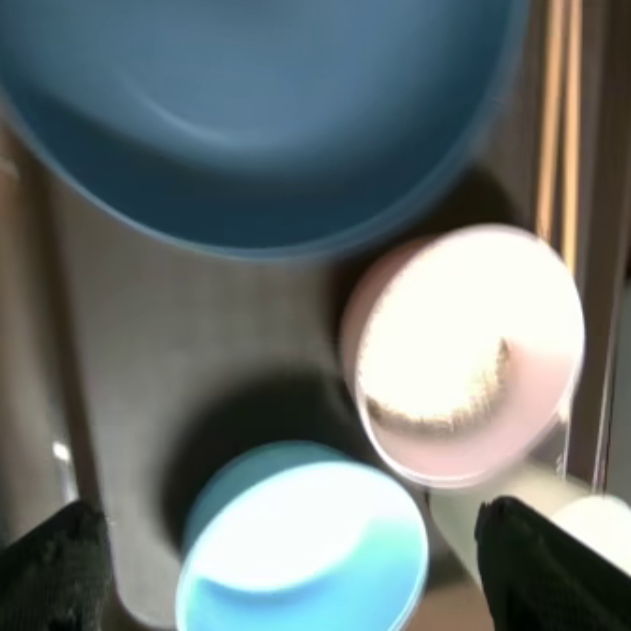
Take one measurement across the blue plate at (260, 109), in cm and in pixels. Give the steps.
True size ≈ 17.6 cm
Opposite edges: (14, 117), (490, 117)
Apparent size = 490 - 14 = 476 px
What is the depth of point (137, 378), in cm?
27.3
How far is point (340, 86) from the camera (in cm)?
26.8
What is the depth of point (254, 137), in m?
0.262
